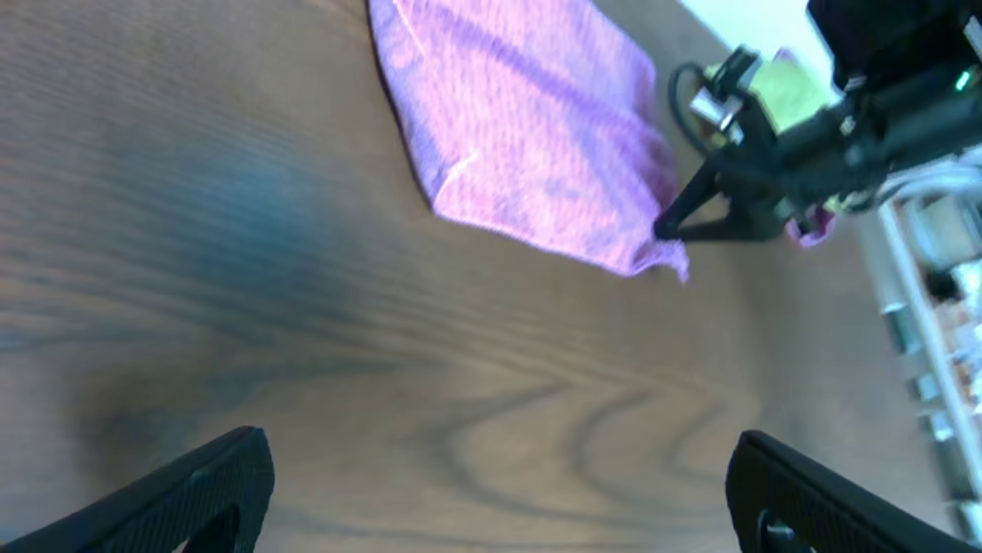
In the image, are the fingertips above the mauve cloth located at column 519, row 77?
No

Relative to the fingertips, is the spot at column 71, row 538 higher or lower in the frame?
Lower

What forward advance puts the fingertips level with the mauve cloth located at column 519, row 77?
About 31.3 centimeters

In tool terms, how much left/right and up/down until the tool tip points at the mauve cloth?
1.8 centimeters to the right and 4.3 centimeters up

